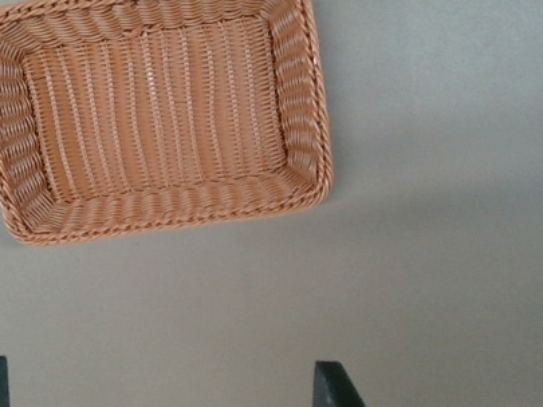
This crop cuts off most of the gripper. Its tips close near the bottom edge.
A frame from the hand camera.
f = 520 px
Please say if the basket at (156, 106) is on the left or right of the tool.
Left for the basket at (156, 106).

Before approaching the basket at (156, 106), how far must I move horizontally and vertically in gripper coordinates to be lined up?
Move 3.3 centimetres to the left and 12.2 centimetres up.

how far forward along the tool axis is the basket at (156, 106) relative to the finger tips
Estimated 42.5 centimetres.

